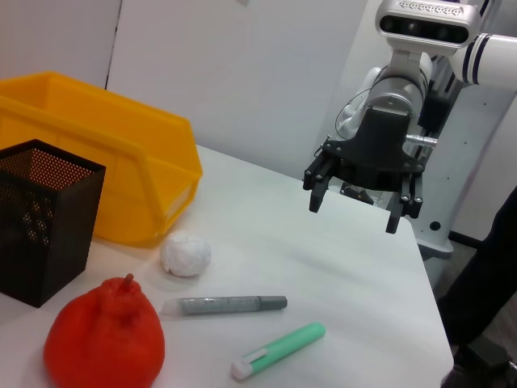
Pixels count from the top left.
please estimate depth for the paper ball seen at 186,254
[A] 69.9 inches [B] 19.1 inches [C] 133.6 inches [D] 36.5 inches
[B]
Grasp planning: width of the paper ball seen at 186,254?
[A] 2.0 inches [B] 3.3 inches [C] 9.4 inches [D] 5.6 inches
[A]
